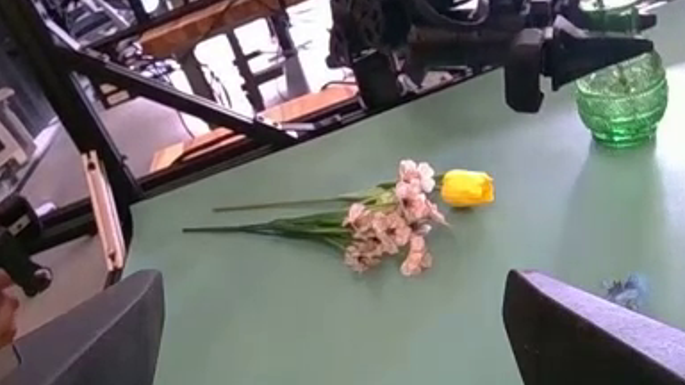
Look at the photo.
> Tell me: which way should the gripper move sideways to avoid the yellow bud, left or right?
left
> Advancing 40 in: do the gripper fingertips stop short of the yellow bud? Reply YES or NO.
NO
